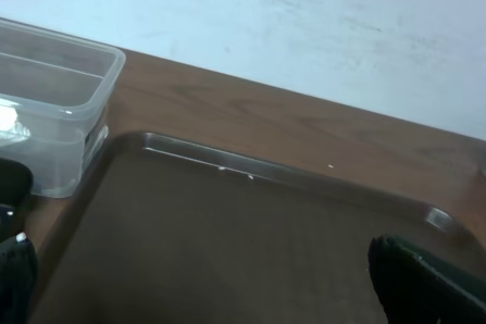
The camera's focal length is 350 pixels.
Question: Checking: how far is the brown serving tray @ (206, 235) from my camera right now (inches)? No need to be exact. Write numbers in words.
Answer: Twelve inches.

